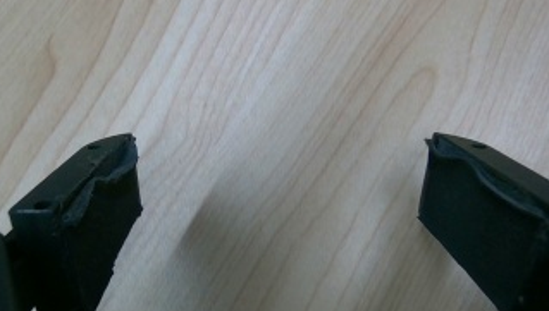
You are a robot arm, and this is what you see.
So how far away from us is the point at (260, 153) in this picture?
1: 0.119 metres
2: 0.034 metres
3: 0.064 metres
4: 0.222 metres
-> 1
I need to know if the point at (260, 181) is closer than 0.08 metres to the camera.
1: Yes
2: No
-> 2
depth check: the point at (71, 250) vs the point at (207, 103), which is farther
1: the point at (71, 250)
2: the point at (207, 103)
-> 2
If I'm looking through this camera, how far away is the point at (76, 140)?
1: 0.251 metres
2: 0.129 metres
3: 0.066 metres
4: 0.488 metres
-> 2
